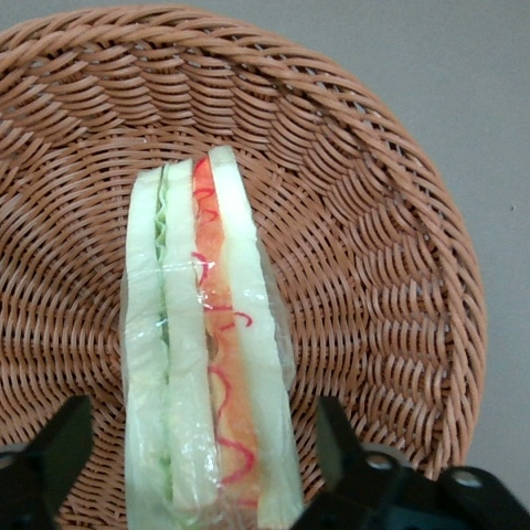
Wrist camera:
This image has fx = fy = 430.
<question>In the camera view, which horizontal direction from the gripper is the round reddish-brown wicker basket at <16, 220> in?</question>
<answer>left</answer>
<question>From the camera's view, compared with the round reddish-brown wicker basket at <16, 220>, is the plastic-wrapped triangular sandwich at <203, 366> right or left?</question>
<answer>right</answer>
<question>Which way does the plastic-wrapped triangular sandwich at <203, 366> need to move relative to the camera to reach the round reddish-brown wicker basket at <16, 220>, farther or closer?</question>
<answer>farther</answer>
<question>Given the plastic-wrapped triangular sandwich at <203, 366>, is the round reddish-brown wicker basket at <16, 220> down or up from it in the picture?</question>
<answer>up</answer>
